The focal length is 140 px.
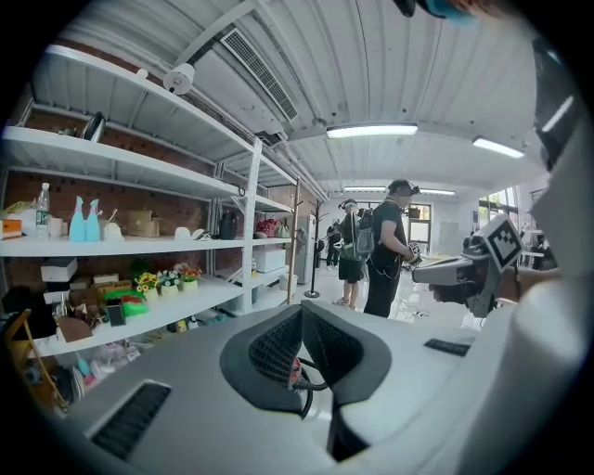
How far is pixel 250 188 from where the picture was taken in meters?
1.140

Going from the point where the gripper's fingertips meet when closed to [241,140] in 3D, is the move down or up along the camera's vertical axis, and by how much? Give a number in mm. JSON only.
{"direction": "up", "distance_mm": 839}

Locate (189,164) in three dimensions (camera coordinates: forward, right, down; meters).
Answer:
(1.114, -1.103, -0.733)

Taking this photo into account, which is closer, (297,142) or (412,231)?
(297,142)

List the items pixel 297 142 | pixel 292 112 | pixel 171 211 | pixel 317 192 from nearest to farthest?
1. pixel 171 211
2. pixel 292 112
3. pixel 297 142
4. pixel 317 192

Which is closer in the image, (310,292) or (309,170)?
(310,292)

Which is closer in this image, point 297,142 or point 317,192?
point 297,142

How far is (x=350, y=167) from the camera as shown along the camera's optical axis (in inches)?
128.28

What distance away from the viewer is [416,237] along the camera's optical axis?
451.1cm

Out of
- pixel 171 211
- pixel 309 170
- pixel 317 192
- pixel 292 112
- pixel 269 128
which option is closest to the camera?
pixel 171 211

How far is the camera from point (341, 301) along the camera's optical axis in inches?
80.86

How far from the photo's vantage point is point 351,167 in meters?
3.257

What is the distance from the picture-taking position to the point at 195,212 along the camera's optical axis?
127.4 centimetres

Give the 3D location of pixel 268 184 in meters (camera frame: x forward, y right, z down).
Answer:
(2.082, -0.474, -0.826)

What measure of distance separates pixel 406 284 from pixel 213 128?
14.536 ft

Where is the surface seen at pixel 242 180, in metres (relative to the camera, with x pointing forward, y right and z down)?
(1.812, -0.790, -0.795)

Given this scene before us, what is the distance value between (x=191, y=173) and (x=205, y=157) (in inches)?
31.81

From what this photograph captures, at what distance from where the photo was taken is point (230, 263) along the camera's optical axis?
1785 millimetres

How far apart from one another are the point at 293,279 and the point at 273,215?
1.181m

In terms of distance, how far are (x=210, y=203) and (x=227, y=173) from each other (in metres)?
0.493

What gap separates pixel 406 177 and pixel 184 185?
435.2cm

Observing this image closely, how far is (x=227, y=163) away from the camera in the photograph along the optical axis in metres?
1.404

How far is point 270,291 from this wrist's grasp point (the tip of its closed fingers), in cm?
216.1

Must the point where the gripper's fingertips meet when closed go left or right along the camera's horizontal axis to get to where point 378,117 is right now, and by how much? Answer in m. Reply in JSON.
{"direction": "right", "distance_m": 1.140}

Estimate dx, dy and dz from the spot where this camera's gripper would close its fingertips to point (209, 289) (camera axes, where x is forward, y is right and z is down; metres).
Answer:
(0.895, -0.749, 0.384)

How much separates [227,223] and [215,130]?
0.725m

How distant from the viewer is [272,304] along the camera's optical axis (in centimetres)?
169.8
